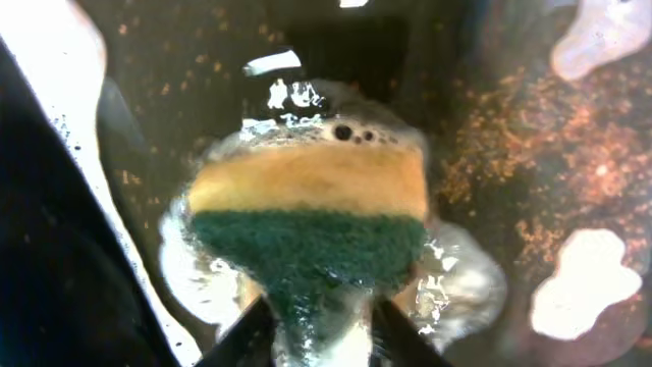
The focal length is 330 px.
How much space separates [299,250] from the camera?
0.072 m

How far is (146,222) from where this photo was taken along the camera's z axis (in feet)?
0.303

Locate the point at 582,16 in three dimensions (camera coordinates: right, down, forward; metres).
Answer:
(0.056, -0.036, 0.070)

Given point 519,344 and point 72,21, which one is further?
point 519,344

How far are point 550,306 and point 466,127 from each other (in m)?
0.062

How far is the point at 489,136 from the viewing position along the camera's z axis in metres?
0.081

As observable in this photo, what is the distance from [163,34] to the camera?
7.5 cm

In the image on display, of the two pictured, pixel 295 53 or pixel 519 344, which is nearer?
pixel 295 53

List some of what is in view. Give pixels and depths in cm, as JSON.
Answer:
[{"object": "yellow-and-green sponge", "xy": [305, 220], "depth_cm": 6.9}]

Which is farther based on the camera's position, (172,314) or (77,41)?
(172,314)

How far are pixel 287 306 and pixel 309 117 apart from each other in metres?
0.045

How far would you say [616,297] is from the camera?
9.5 cm

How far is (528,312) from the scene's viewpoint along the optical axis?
9.8 centimetres

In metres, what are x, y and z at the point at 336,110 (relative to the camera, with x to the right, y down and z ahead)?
(0.003, -0.017, 0.079)

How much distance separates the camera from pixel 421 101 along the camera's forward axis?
7.8 cm

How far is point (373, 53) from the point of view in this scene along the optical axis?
75 mm

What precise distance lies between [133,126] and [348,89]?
0.055 meters

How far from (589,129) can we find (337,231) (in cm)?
6.6
